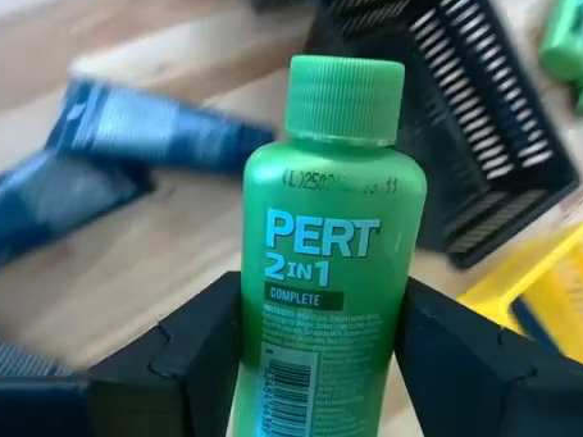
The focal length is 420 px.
Query: Tell me how far into the scene the small green bottle at column 329, row 242 sits, measured from the camera.
Options: 44 mm | 81 mm
Result: 81 mm
Query: Can you tell how far the spot at pixel column 26, row 117 is from the camera?
Options: 428 mm | 284 mm | 189 mm
Result: 189 mm
Query: depth of the spot at pixel column 399, row 300
Options: 43 mm | 88 mm
Result: 88 mm
Query: Let me know the depth of the spot at pixel column 63, row 171.
Options: 256 mm | 178 mm
Result: 178 mm
Query: The spot at pixel column 500, row 322 and the spot at pixel column 297, row 26: which is further from the camera?
Options: the spot at pixel column 297, row 26 | the spot at pixel column 500, row 322
Result: the spot at pixel column 297, row 26
Query: Is the spot at pixel column 80, row 230 or the spot at pixel column 231, row 59 the nearer one?
Options: the spot at pixel column 231, row 59 | the spot at pixel column 80, row 230
Result: the spot at pixel column 80, row 230
